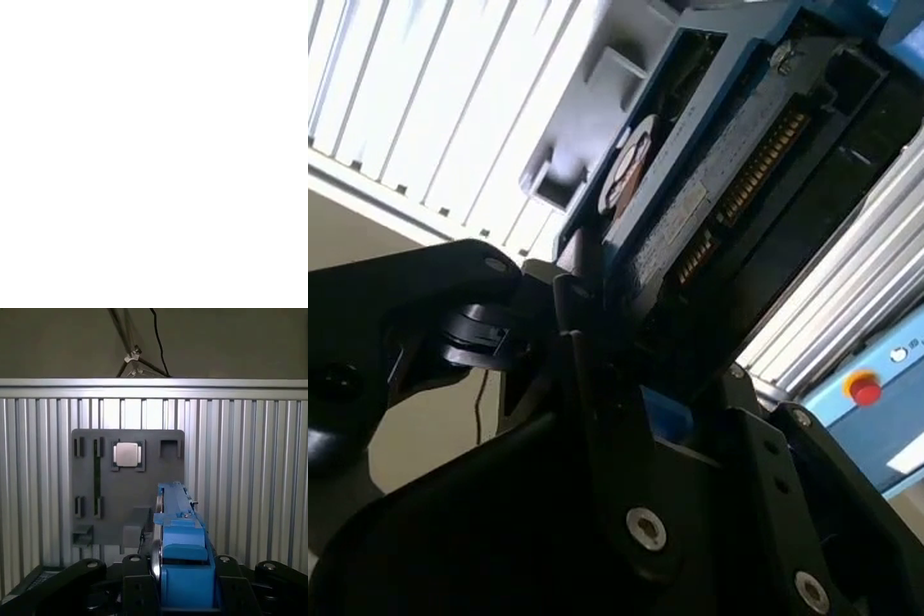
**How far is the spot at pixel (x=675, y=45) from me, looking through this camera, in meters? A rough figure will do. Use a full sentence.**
The camera depth at the spot at pixel (x=675, y=45) is 0.17 m.

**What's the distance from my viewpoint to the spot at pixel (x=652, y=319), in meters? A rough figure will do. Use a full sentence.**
The spot at pixel (x=652, y=319) has a depth from the camera of 0.11 m.

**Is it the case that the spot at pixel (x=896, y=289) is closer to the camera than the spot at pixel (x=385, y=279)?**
nope

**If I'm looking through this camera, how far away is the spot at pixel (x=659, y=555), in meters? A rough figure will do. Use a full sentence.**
In this image, the depth of the spot at pixel (x=659, y=555) is roughly 0.06 m.

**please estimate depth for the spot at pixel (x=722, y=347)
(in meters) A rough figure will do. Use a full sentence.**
The camera sees the spot at pixel (x=722, y=347) at a depth of 0.11 m.

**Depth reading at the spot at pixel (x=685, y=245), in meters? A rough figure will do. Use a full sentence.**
In camera coordinates, the spot at pixel (x=685, y=245) has a depth of 0.10 m.

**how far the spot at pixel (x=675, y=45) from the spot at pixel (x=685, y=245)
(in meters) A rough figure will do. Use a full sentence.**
The Euclidean distance from the spot at pixel (x=675, y=45) to the spot at pixel (x=685, y=245) measures 0.10 m.

